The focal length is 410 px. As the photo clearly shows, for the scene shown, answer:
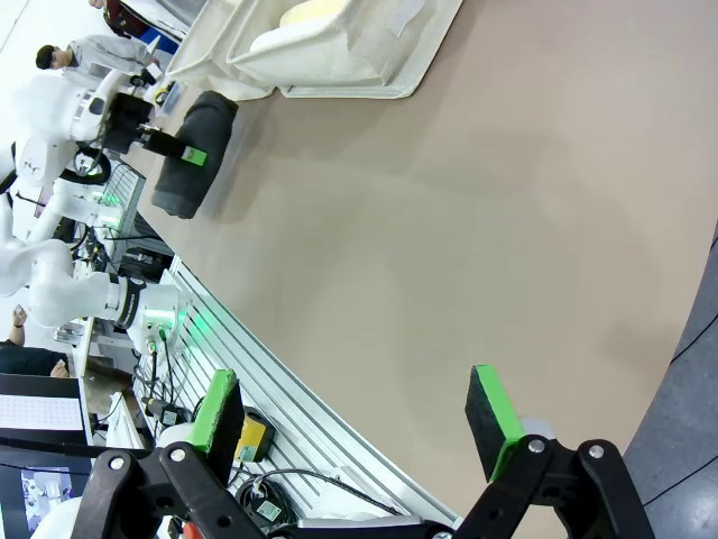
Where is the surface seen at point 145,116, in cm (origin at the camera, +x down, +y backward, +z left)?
(-25.2, -53.5, 33.4)

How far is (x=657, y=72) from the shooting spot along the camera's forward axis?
0.24 meters

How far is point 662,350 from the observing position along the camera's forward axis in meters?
0.21

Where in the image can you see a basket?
(338, 69)

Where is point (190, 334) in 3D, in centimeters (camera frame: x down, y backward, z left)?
(13.1, -92.2, 41.4)

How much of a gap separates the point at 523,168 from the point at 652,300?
14.8 cm

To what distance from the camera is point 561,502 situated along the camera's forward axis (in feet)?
0.30

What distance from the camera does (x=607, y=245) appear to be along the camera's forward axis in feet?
0.83

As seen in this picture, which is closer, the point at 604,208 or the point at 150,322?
the point at 604,208

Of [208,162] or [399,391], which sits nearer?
[399,391]

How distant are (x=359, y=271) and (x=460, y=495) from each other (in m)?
0.23

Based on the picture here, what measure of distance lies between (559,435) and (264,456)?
0.55 m

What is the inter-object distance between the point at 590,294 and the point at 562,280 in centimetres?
2.4

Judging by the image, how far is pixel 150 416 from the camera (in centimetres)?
94.5

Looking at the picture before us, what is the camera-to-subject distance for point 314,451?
23.02 inches

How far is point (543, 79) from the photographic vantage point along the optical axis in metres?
0.31

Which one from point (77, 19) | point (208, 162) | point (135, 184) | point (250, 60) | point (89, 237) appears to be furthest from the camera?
point (77, 19)

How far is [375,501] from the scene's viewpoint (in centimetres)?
48.5

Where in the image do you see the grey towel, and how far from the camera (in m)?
[209, 121], 0.594 m
